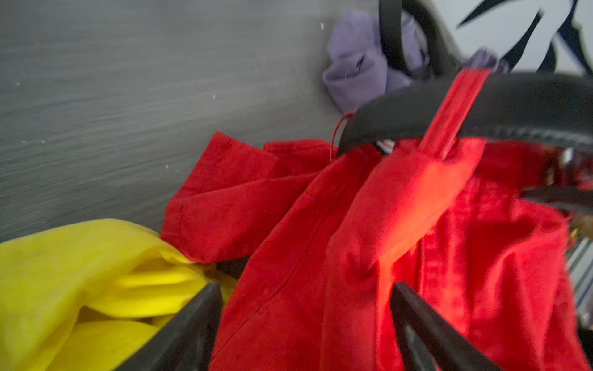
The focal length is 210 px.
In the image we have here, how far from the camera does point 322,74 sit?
38.3 centimetres

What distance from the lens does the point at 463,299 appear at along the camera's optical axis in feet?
0.463

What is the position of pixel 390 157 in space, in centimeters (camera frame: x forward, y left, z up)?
(11.1, -4.8, 1.1)

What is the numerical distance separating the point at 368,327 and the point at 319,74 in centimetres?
37.9

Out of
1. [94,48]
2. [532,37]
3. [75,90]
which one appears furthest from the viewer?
[532,37]

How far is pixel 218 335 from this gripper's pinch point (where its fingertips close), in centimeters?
7.2

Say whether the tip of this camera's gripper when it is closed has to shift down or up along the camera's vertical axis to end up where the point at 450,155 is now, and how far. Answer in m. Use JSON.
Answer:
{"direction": "up", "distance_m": 0.061}

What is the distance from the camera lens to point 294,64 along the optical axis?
369mm

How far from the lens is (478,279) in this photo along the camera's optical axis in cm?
14.2

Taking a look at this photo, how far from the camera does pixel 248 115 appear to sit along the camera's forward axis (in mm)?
313

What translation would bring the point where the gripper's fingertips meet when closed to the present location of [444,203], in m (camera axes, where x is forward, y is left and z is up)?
(0.009, -0.071, 0.039)

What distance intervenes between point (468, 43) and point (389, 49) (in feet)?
1.428

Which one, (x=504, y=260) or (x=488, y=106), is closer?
(x=488, y=106)

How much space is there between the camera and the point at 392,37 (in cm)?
32.9

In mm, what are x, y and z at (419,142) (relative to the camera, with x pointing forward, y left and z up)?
(103, -59, 17)

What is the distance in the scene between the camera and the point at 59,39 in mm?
266

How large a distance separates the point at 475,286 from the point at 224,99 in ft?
1.114

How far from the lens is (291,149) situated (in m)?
0.294

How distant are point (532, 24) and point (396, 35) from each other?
0.428 m

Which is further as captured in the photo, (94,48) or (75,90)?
(94,48)

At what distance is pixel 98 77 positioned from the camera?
266 mm

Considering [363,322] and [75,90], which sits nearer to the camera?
[363,322]

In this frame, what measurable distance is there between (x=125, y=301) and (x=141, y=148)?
17.0cm

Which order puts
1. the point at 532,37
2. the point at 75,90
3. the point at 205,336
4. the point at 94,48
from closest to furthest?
1. the point at 205,336
2. the point at 75,90
3. the point at 94,48
4. the point at 532,37

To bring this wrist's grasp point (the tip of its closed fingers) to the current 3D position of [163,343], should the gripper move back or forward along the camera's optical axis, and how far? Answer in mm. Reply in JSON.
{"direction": "back", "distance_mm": 34}

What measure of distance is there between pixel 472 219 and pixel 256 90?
0.311 m

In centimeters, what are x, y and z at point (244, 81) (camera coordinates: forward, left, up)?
(32.8, 9.1, 14.4)
